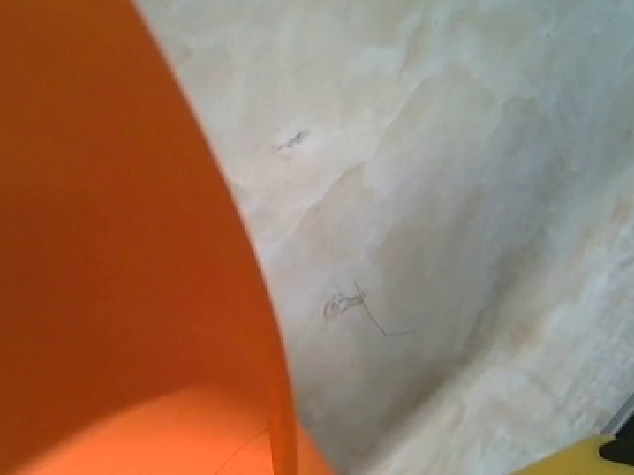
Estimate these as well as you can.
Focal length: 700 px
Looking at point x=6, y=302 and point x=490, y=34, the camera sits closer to point x=6, y=302.
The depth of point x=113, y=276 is 9.5 cm.
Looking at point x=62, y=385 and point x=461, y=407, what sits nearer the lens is point x=62, y=385.
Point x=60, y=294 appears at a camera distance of 9.0 cm.
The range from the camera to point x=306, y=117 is 11.7 cm.
